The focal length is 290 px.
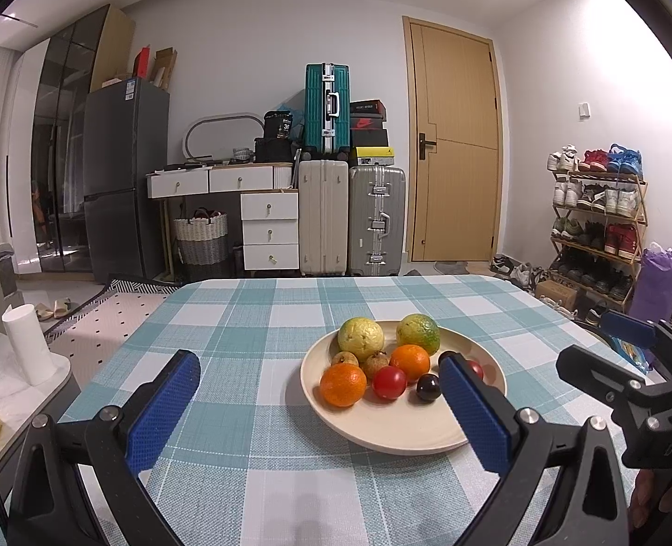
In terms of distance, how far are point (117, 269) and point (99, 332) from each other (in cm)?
74.8

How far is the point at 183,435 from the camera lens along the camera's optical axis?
20.4 centimetres

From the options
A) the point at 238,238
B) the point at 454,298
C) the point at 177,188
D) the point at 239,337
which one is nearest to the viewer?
the point at 239,337

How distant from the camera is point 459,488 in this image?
6.39 inches

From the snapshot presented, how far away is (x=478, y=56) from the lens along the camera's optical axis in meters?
1.994

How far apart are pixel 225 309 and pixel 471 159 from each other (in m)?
2.605

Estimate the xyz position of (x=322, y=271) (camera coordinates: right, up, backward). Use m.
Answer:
(-0.085, 0.011, -1.862)

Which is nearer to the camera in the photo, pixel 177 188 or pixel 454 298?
pixel 454 298

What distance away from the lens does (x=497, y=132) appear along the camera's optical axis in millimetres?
2255

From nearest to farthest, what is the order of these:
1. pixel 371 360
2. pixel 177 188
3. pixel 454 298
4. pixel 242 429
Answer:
pixel 242 429 < pixel 371 360 < pixel 454 298 < pixel 177 188

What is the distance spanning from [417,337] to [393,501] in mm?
186

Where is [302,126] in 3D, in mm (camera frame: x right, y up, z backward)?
(-211, 963, -1706)

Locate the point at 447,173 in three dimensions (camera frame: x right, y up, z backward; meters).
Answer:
(1.007, 0.883, -2.311)

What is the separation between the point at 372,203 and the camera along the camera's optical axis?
1.733 m

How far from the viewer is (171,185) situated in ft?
5.024

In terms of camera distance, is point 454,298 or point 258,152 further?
point 258,152

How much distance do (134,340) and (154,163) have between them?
192.6 centimetres

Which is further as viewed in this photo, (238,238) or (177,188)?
(238,238)

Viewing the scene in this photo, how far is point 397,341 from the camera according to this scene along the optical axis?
1.087 ft

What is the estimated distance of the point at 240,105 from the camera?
73.70 inches

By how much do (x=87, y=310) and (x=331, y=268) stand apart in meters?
1.672

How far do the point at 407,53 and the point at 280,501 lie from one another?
282.6 centimetres

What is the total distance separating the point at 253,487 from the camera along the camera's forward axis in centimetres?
16.7
